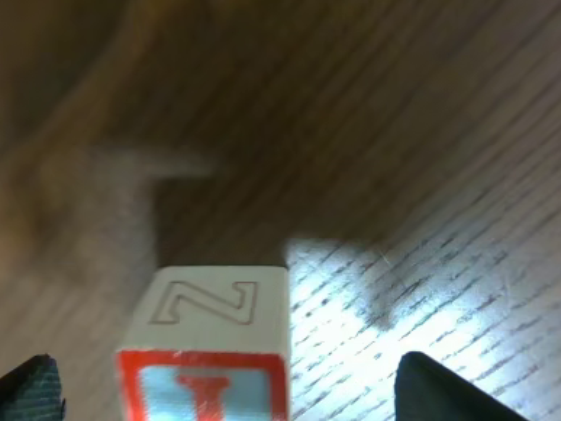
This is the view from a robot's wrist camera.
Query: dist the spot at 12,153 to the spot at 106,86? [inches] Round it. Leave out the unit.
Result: 1
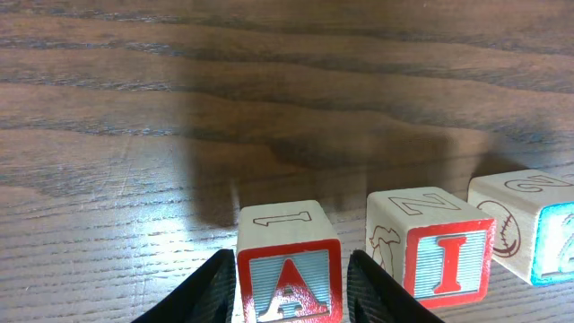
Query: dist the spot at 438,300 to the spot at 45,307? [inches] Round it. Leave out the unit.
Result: 5
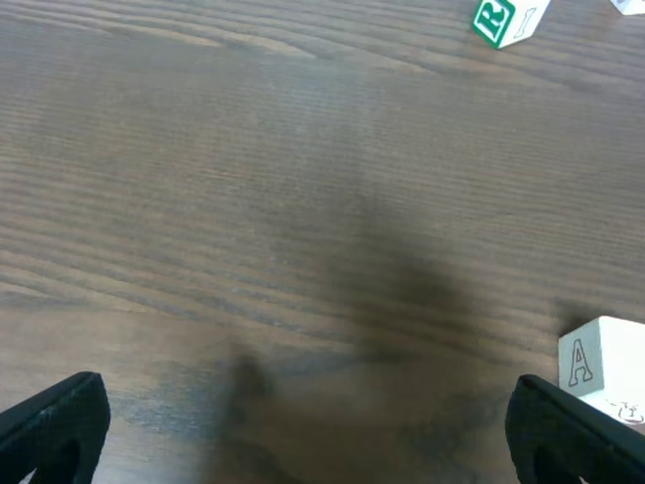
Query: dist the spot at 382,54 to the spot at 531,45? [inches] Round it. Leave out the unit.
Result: 4
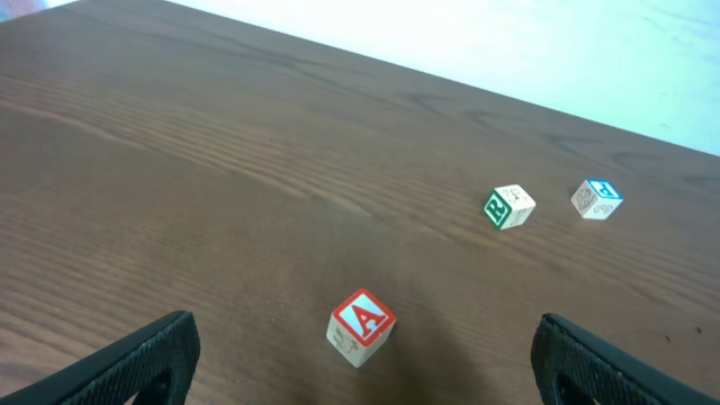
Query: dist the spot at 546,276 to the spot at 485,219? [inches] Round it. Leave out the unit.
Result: 3
